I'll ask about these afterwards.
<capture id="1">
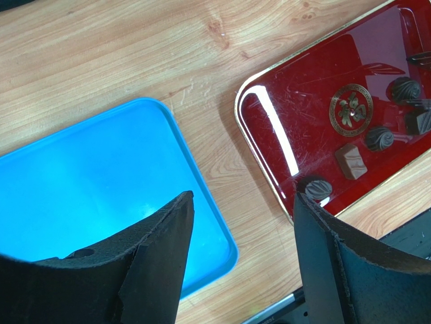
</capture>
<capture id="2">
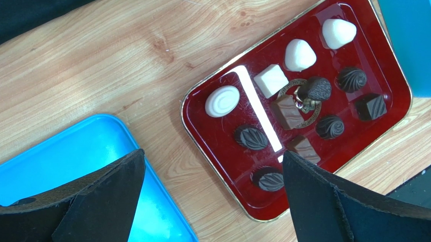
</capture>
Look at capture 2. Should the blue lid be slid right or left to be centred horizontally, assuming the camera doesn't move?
Left.
